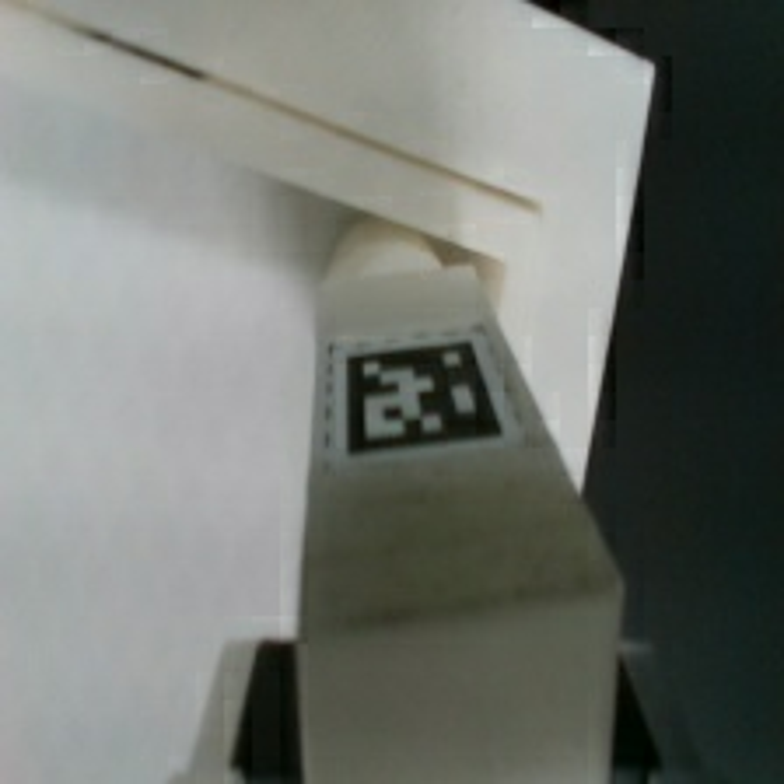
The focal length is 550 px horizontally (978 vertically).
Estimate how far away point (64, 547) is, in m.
0.137
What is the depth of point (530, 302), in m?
0.119
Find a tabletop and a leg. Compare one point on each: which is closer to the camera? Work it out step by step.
Tabletop: at (141, 421), depth ~ 13.5 cm
Leg: at (439, 526), depth ~ 5.9 cm
Comparison: 5.9 < 13.5
Closer: leg
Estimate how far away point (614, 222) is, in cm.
11.8
